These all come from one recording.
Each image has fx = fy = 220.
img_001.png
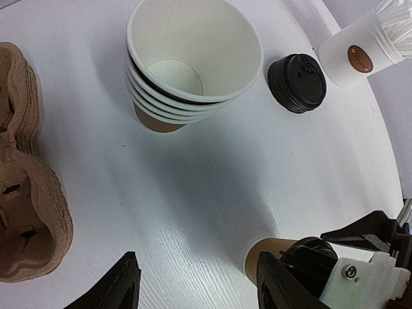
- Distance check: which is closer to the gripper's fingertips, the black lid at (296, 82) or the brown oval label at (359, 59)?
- The black lid.
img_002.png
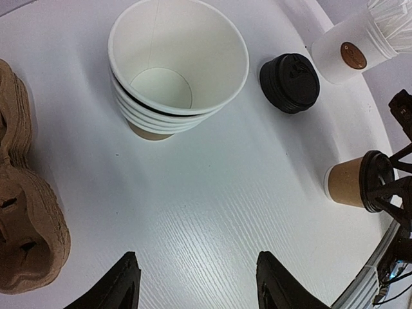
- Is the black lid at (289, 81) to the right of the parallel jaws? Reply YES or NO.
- YES.
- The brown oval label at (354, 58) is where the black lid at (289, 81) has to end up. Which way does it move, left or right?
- Right.
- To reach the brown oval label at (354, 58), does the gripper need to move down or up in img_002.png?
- Up.
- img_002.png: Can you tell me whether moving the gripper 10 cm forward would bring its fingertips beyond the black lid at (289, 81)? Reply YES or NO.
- NO.
